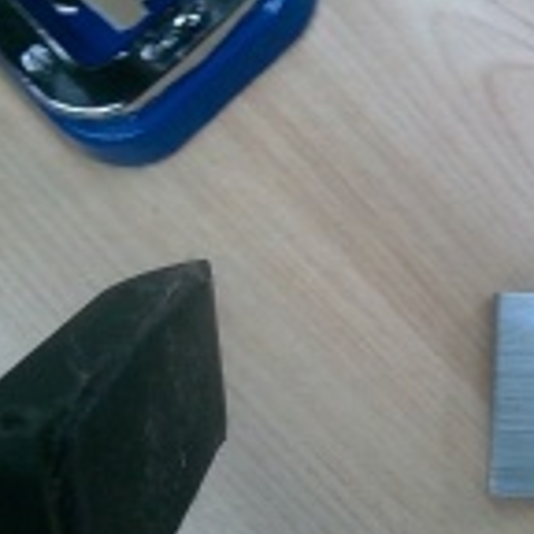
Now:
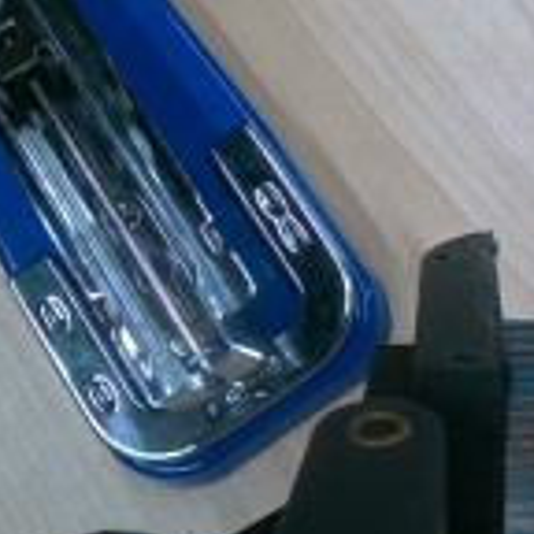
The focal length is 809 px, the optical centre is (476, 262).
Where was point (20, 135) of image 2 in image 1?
out of view
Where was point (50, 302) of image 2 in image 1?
out of view
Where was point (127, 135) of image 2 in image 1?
out of view
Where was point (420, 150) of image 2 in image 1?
out of view
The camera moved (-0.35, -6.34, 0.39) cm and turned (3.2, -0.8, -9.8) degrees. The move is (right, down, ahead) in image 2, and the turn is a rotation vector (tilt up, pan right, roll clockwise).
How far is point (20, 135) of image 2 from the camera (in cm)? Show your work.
Match in image 1: out of view, so can't triangulate
Estimated depth: about 14.1 cm
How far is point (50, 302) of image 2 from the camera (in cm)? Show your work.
Match in image 1: out of view, so can't triangulate
Estimated depth: about 14.4 cm
